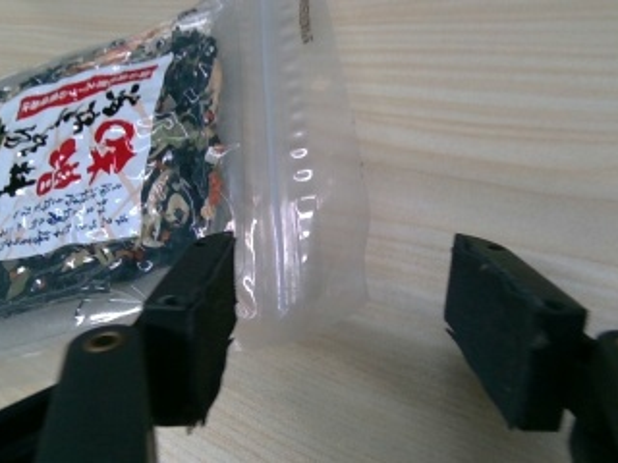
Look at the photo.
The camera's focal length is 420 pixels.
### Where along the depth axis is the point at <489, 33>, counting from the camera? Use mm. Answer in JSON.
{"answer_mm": 162}

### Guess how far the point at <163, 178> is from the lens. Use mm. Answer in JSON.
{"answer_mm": 146}

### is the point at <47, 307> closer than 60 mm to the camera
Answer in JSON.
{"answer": false}

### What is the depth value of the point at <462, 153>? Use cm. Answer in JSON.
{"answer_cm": 14.4}

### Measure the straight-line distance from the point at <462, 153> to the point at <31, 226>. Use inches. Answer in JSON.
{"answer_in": 6.2}

